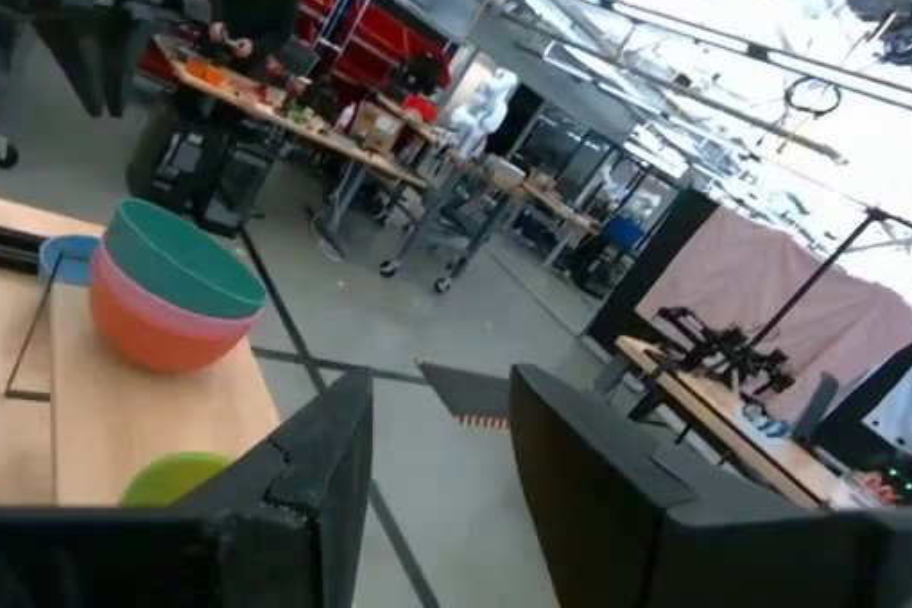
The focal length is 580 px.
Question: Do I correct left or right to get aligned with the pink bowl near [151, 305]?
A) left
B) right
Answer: A)

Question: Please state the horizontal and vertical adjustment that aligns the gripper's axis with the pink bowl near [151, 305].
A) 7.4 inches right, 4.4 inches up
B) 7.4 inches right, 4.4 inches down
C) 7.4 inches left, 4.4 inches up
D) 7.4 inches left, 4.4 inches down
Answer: D)

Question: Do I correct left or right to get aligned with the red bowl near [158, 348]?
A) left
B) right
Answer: A)

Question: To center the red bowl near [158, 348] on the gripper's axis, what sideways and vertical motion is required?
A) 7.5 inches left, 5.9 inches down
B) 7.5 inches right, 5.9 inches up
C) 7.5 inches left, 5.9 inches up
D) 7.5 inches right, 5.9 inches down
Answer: A)

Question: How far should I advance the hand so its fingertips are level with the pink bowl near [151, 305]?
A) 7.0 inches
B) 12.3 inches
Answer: B)

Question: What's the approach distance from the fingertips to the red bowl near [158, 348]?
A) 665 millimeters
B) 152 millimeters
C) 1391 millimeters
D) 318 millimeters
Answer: D)

